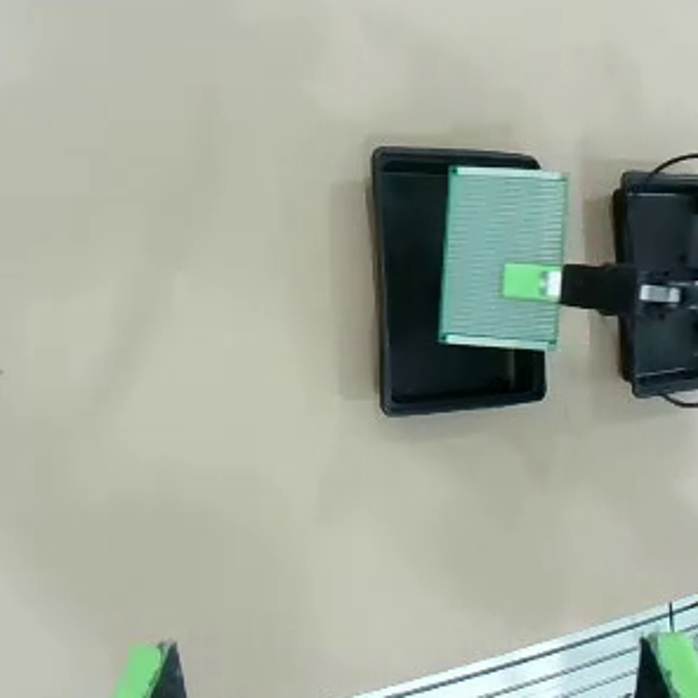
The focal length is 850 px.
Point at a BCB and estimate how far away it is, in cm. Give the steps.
Position in the image: (501, 255)
Edge pixels: (497, 347), (508, 168)
Span in the image = √((508 − 497)² + (347 − 168)²) = 179 px
Real span ≈ 11.9 cm
Distance from the camera = focal length × real span ÷ span in the image = 850 × 11.9 ÷ 179 = 56.5 cm
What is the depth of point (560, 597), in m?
0.709
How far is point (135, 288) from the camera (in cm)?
53.2
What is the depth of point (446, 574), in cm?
65.7
